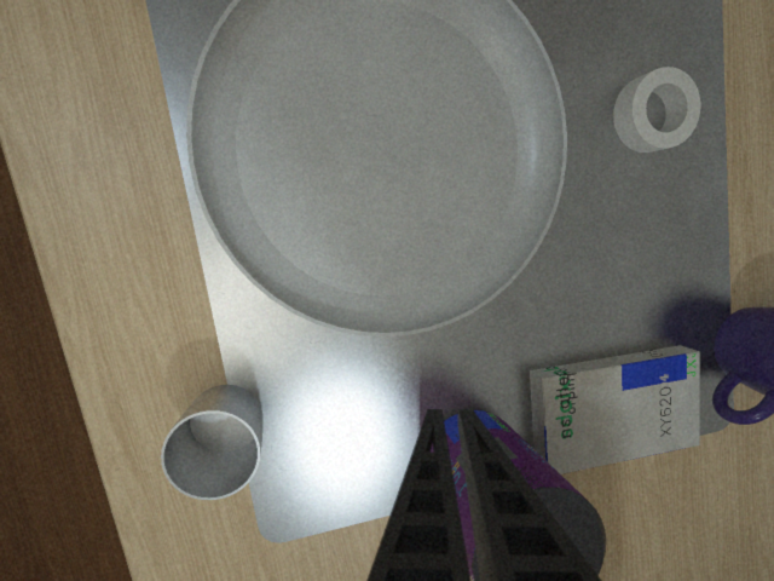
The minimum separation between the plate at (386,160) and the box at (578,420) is 7.2 cm.
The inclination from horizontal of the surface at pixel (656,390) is 0 degrees.
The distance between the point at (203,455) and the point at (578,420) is 25.7 cm.
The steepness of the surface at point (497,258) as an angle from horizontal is 34 degrees.
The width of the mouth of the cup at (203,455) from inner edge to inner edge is 4.9 cm.
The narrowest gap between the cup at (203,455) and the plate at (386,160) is 6.1 cm.
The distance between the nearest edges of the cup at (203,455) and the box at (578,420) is 19.0 cm.
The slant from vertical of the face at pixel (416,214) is 90 degrees.
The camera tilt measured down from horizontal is 77 degrees.
